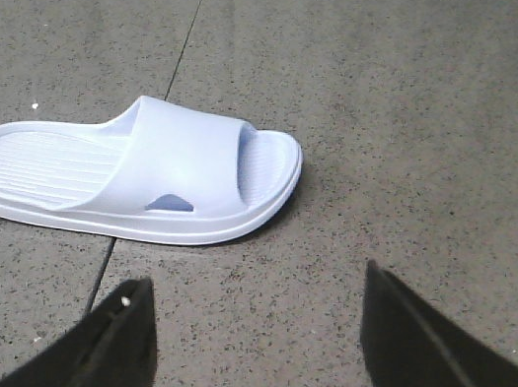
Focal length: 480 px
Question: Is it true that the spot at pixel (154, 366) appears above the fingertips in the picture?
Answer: No

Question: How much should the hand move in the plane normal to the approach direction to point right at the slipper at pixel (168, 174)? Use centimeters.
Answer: Left 5.6 centimetres; down 3.7 centimetres

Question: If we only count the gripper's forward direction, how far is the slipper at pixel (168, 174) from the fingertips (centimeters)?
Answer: 19.8 centimetres

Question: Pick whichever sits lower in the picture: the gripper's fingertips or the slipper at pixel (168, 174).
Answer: The gripper's fingertips

